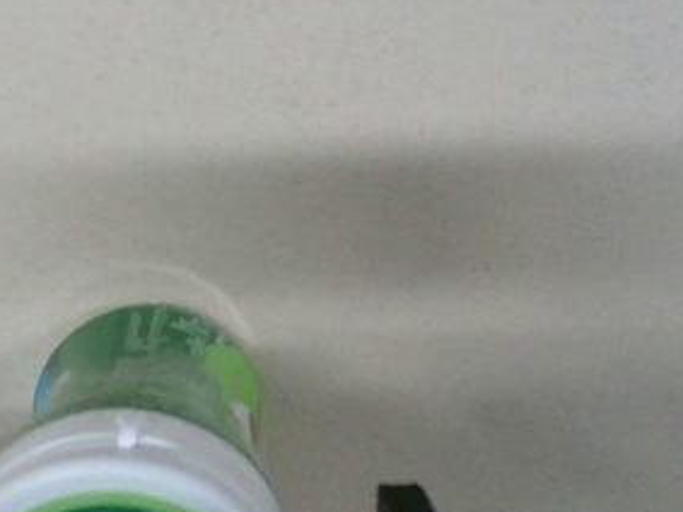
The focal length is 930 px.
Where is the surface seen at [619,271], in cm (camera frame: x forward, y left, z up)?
(22.2, -6.1, -0.3)

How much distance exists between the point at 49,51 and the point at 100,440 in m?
0.096

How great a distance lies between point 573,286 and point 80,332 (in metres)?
0.111

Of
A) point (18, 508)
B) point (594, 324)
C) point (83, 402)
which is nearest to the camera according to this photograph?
point (18, 508)

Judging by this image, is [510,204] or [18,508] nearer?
[18,508]

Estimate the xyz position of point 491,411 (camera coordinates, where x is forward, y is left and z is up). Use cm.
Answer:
(22.6, -3.4, -3.6)

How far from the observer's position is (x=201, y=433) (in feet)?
0.475

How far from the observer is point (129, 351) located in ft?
0.599

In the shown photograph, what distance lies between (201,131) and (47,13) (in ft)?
0.138

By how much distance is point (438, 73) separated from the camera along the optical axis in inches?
8.10

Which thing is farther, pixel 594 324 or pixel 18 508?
pixel 594 324

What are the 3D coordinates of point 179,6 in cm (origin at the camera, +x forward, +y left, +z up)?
(19.4, 3.5, 5.4)

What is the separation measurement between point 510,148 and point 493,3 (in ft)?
0.105

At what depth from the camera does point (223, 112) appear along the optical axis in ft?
0.659

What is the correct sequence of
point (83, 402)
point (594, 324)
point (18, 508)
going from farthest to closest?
point (594, 324), point (83, 402), point (18, 508)

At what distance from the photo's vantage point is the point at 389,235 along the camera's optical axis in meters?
0.213

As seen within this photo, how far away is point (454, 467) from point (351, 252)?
58mm

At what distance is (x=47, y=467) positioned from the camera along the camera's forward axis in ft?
0.424

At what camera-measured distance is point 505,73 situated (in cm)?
20.8

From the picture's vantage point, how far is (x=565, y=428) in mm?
229

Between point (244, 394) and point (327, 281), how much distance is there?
0.033 m

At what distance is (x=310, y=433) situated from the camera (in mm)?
221

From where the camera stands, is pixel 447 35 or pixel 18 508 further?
pixel 447 35
